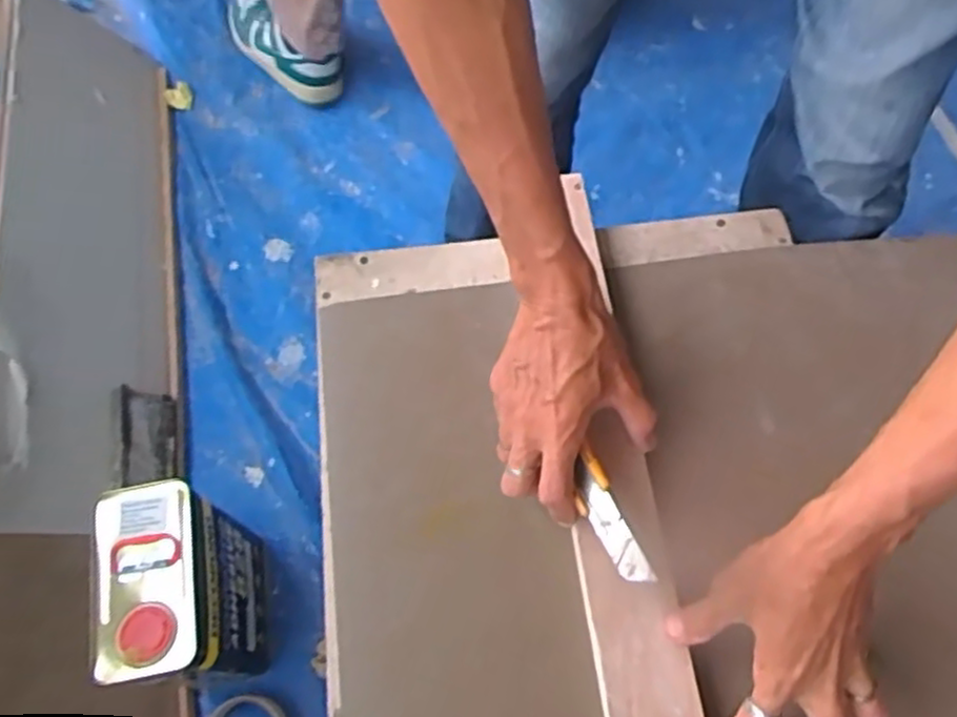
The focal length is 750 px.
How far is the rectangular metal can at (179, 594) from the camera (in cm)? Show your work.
Opposite edges: (174, 478), (174, 674)
Physical size ≈ 20.4 cm
Apparent size = 674 - 478 = 196 px
Distance = focal length × physical size / apparent size = 750 × 20.4 / 196 = 78.1 cm
